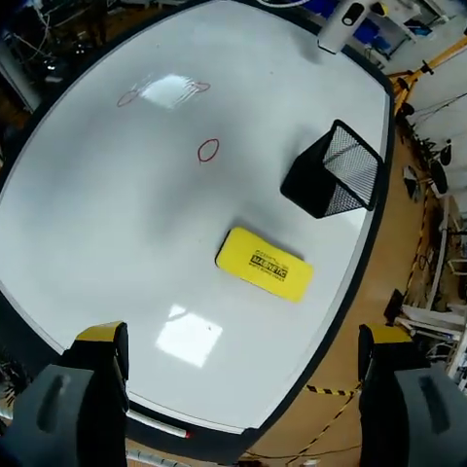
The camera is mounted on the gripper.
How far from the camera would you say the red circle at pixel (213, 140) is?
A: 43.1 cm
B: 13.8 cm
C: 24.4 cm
C
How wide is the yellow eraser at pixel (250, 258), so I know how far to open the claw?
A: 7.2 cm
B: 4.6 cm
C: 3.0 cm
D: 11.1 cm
B
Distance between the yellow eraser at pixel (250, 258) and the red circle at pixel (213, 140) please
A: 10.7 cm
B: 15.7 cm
B
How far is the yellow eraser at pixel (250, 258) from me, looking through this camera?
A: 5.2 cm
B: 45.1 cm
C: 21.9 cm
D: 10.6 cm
C
